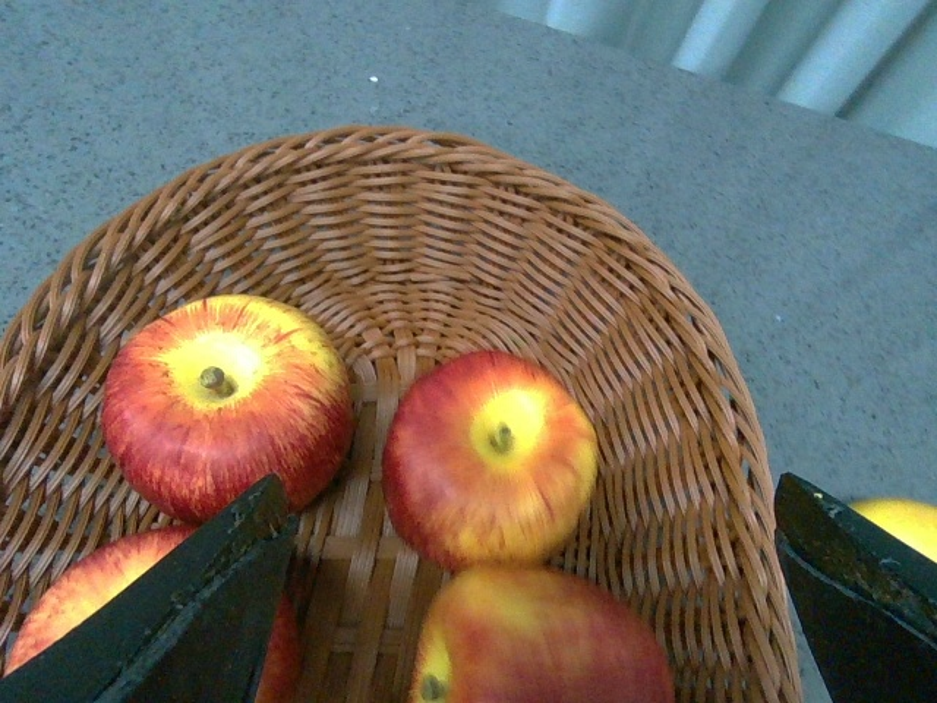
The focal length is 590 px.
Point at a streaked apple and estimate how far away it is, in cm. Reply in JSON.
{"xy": [229, 391], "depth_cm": 16.7}
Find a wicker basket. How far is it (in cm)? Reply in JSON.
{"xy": [431, 248], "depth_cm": 26.1}
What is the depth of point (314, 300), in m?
0.26
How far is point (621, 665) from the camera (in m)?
0.13
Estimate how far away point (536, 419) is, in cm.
17.7
